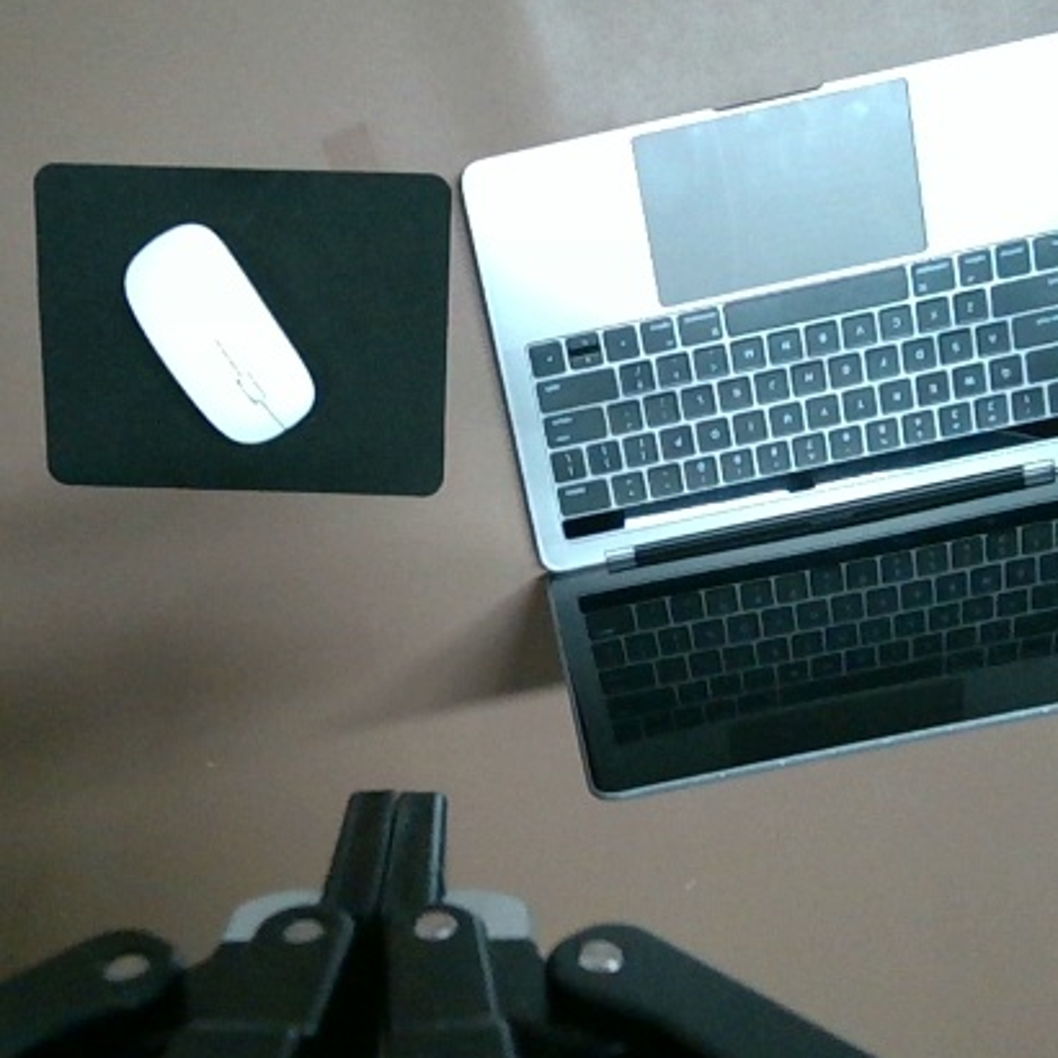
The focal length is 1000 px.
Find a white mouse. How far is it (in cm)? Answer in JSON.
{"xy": [205, 318], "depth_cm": 48.3}
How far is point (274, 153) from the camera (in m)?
0.49
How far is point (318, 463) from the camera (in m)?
0.52
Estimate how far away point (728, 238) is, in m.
0.49
